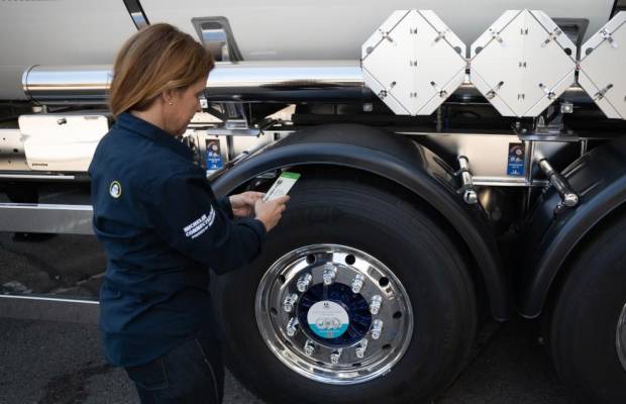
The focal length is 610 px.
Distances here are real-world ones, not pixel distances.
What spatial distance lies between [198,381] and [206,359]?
0.21ft

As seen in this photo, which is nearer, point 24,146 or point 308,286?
point 308,286

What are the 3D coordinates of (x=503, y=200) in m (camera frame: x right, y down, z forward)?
(0.87, -0.01, 2.80)

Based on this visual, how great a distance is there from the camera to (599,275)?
7.12 ft

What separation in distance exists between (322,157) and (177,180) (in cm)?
87

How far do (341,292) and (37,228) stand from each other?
1.60 metres

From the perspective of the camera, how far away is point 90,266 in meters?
4.24

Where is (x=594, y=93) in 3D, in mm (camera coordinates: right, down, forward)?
(1021, -394, 2217)

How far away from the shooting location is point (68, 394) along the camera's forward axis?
299 centimetres

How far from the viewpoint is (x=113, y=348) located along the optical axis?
1696 millimetres

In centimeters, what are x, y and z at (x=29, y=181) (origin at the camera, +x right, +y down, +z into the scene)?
(-172, -13, 370)

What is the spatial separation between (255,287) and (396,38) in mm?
1112

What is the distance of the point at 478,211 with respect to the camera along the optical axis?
7.75 ft

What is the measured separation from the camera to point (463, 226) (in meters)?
2.23

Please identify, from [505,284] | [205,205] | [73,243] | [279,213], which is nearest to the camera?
[205,205]

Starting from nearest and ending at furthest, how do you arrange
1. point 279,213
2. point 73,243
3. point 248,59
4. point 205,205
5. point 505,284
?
1. point 205,205
2. point 279,213
3. point 505,284
4. point 248,59
5. point 73,243

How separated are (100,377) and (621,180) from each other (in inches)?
101

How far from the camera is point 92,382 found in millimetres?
3074

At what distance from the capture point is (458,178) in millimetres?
2422

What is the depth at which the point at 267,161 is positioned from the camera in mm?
2355

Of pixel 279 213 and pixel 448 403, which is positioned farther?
pixel 448 403

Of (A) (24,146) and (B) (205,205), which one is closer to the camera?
(B) (205,205)

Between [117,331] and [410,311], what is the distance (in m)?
1.17
